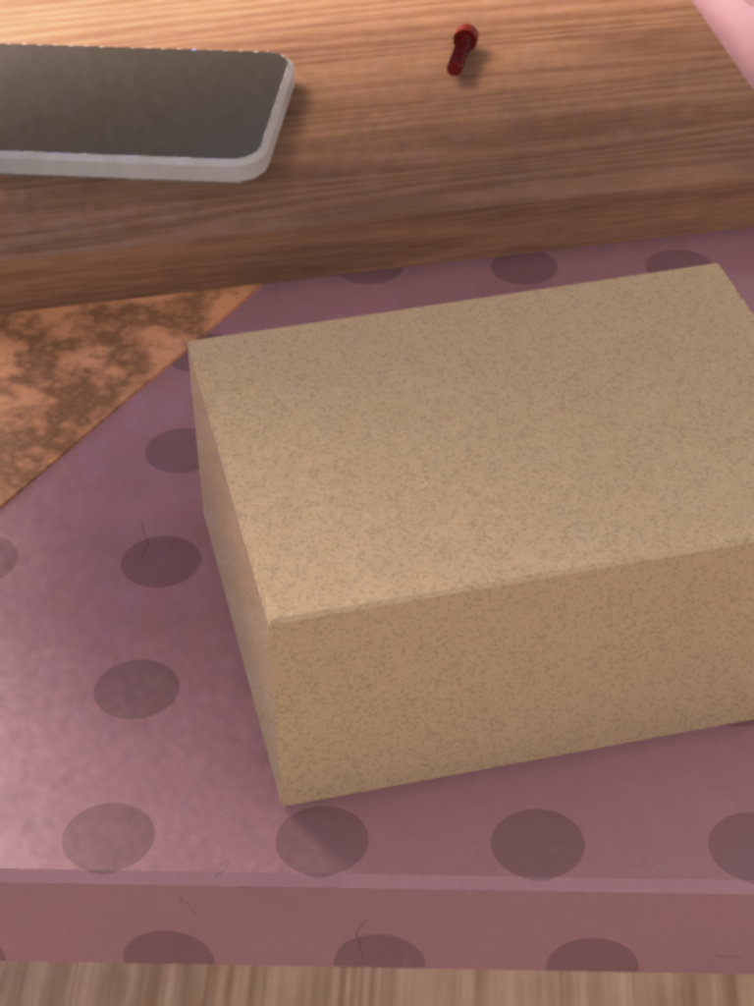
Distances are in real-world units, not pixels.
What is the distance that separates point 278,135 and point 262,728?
0.241 meters

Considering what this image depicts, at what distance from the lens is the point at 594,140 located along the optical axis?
0.628 m

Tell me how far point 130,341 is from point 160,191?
0.183 feet

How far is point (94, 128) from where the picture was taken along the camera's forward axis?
0.625 metres

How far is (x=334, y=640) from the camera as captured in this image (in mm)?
416

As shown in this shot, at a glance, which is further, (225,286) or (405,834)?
(225,286)

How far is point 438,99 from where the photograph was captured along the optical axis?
2.137ft

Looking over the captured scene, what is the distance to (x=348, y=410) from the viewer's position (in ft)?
1.522

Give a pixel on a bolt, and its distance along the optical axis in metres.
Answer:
[461,47], 0.666 metres

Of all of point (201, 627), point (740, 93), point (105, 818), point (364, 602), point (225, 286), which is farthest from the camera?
point (740, 93)

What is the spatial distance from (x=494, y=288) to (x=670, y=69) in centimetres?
11.6

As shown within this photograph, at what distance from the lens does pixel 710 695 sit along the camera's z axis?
0.450 m

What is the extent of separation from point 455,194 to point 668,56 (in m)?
0.110

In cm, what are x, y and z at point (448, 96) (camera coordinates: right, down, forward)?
(2.2, -12.7, 65.3)

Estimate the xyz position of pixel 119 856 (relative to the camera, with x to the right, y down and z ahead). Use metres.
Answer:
(-0.053, 0.073, 0.433)

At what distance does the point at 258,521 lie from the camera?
434 mm

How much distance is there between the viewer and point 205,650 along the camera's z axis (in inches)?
18.95

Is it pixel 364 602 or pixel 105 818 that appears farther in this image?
pixel 105 818
